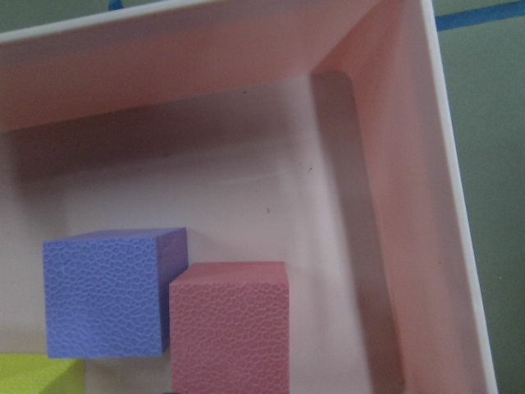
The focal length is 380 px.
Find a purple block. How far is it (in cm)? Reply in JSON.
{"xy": [108, 278], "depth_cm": 19.5}
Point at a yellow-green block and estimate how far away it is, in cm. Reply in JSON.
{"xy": [28, 373], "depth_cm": 23.0}
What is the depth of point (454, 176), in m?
0.15
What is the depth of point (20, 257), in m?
0.26
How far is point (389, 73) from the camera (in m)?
0.20
